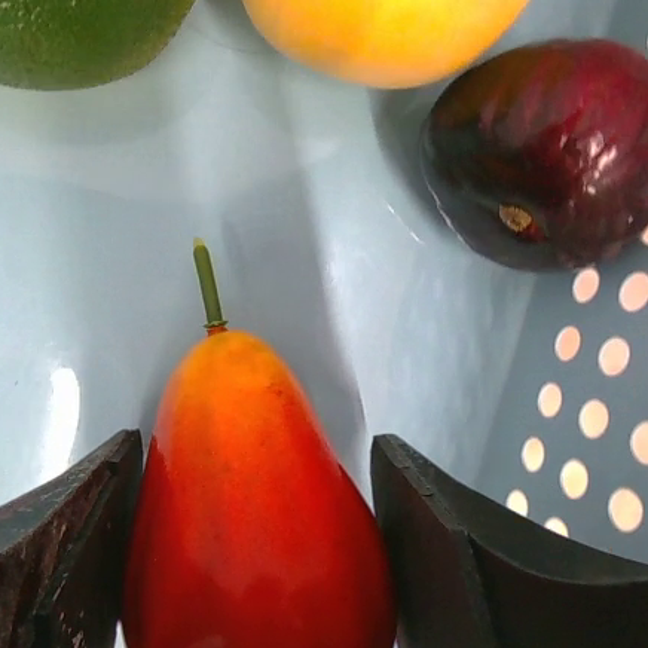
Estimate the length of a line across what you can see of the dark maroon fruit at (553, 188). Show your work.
Actual span ~ 4.3 cm
Endpoints: (548, 42), (556, 268)
Span in the image = sqrt((556 - 548)**2 + (268 - 42)**2) = 226 px
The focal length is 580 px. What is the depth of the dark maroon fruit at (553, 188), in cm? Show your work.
Depth = focal length * actual span / span in the image = 580 * 4.3 / 226 = 11.0 cm
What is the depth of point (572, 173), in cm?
10.6
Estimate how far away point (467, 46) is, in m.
0.104
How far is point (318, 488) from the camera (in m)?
0.108
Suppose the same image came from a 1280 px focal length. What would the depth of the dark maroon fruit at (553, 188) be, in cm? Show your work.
Depth = focal length * actual span / span in the image = 1280 * 4.3 / 226 = 24.4 cm
